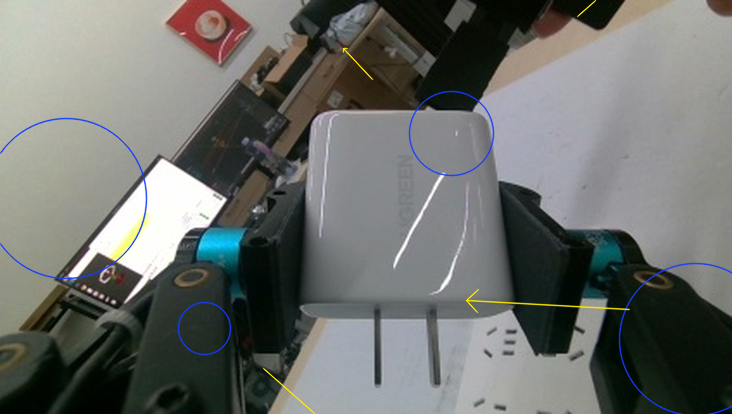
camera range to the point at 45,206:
8 feet
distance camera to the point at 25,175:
8 feet
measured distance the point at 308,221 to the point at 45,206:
11 feet
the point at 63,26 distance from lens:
8 feet
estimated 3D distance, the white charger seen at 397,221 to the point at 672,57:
1 foot
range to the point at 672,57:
1 foot
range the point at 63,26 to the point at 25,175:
3 feet
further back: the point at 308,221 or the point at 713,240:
The point at 713,240
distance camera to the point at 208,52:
10 feet
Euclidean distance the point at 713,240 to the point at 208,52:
11 feet
